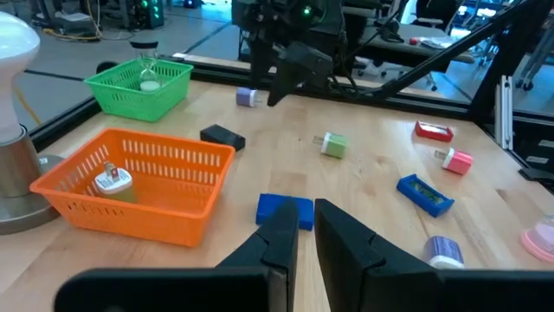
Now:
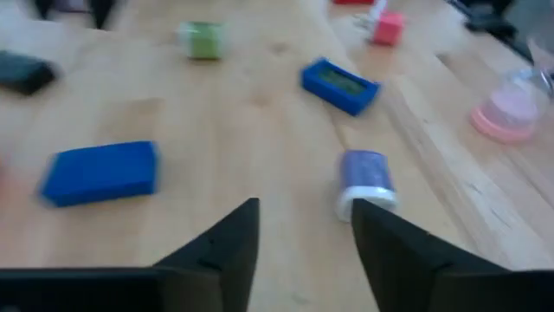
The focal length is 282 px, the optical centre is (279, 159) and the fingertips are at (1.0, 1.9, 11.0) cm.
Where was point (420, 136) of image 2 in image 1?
[480, 241]
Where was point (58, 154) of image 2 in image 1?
[260, 194]
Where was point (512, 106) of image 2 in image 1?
[552, 237]
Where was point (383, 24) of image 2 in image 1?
[456, 160]
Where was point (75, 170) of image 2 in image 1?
[271, 205]
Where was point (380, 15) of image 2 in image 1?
[453, 152]
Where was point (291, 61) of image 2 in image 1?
[388, 170]
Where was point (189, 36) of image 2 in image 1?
[327, 140]
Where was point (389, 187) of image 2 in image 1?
[462, 263]
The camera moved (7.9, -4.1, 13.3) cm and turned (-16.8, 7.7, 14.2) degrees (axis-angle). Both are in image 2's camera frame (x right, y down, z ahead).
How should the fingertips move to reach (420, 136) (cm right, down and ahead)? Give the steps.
Match in image 1: (480, 241)
Lens distortion: small
Corrected for the turn = (480, 241) rotated by (16.8, -7.7, -14.2) degrees = (428, 112)
Shift in y = 112 − 136 = -24 px
Pixels from centre = 112 − 159 = -47 px
Depth = (focal length × move down − pixels from centre × move ahead) ÷ shift = (282 × (-4.1) − (-47) × 13.3) ÷ (-24) = (-1156.2 − (-625.1)) ÷ (-24) = -531.1 ÷ (-24) = 22.1 cm
Right of the camera = (x − centre x) × depth ÷ focal length = (420 − 279) × 22.1 ÷ 282 = 11.1 cm
Down from the camera = (y − centre y) × depth ÷ focal length = (136 − 159) × 22.1 ÷ 282 = -1.8 cm
Offset = (right, down, depth) − fingertips = (11.1, -1.8, 22.1) − (1.0, 1.9, 11.0) = (10.1, -3.7, 11.1) cm
Between the fingers? no
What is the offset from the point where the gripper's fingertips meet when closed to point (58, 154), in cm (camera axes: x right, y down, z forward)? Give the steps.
Match in image 1: (260, 194)
Lens distortion: small
Corrected for the turn = (260, 194) rotated by (16.8, -7.7, -14.2) degrees = (220, 120)
Shift in x = 220 − 58 = 162 px
Pixels from centre = 220 − 279 = -59 px
Depth = (focal length × move right − pixels from centre × move ahead) ÷ shift = (282 × 7.9 − (-59) × 13.3) ÷ 162 = (2227.8 − (-784.7)) ÷ 162 = 3012.5 ÷ 162 = 18.6 cm
Right of the camera ≈ -14.8 cm
Down from the camera ≈ -0.3 cm
Offset = (right, down, depth) − fingertips = (-14.8, -0.3, 18.6) − (1.0, 1.9, 11.0) = (-15.8, -2.2, 7.6) cm
Between the fingers? no
